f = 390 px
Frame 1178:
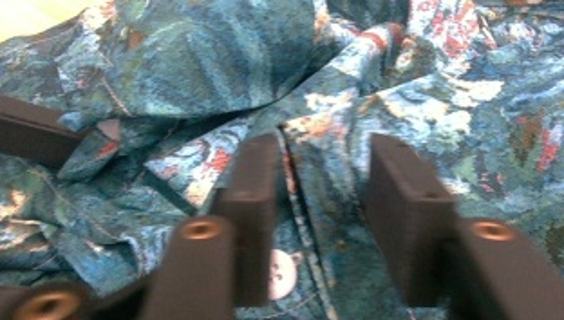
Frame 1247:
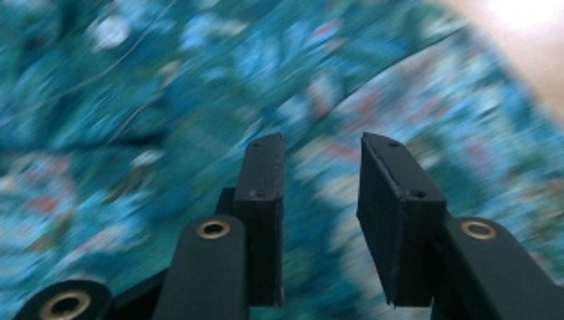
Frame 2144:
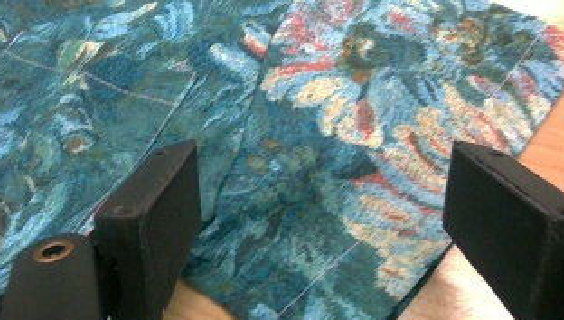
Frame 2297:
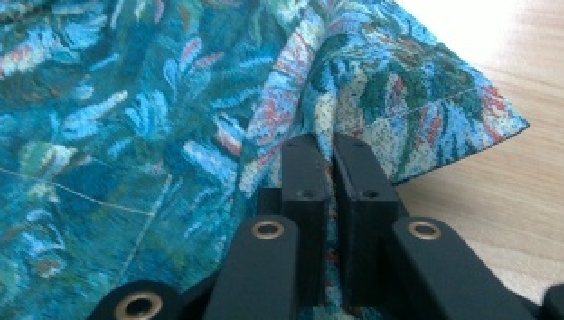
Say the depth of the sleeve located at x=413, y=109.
4.4 inches or so.

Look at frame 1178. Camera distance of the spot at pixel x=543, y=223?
About 3.5 inches from the camera.

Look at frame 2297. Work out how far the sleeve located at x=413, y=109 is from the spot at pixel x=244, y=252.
The distance is about 2.8 inches.

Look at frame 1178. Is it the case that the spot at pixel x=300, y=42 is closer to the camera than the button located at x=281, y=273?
Nope

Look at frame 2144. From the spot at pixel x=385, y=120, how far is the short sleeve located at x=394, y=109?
Around 0.2 inches.

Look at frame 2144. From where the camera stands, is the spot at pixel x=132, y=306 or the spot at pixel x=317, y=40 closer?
The closer one is the spot at pixel x=132, y=306.

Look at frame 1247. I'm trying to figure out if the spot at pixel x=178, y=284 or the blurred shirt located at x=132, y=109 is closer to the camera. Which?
Should be the spot at pixel x=178, y=284.

